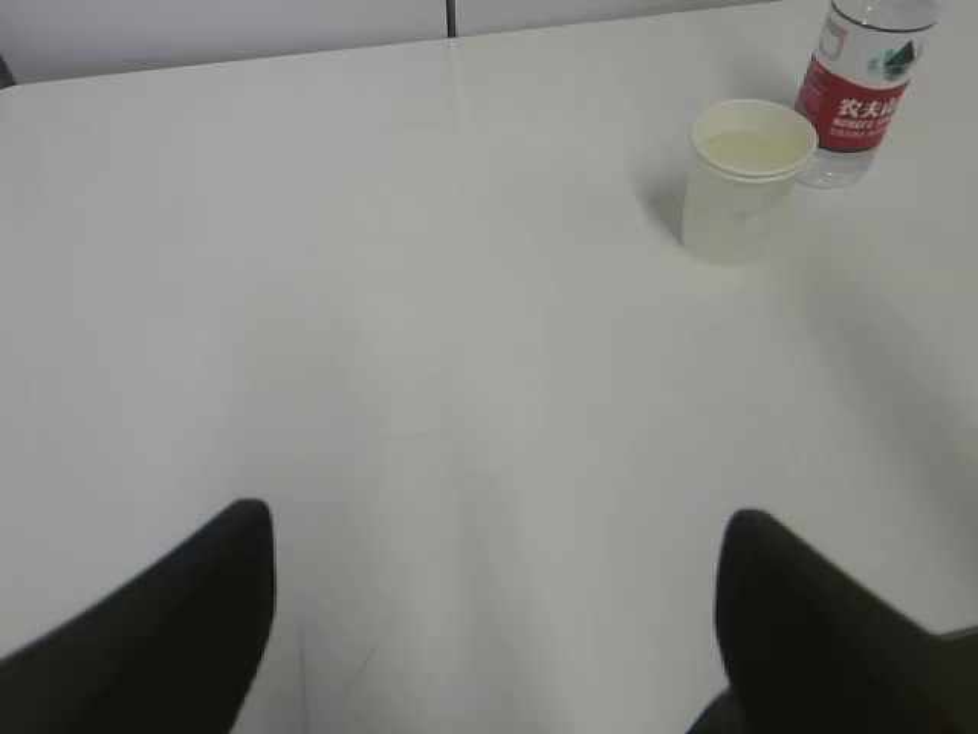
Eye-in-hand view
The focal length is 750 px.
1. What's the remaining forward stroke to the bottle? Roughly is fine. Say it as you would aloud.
Fifteen inches.
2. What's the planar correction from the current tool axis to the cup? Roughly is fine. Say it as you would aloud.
Five inches right, zero inches up.
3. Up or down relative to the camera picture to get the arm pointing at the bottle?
Up.
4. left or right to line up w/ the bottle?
Right.
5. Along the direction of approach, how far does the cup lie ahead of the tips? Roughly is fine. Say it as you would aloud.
Twelve inches.
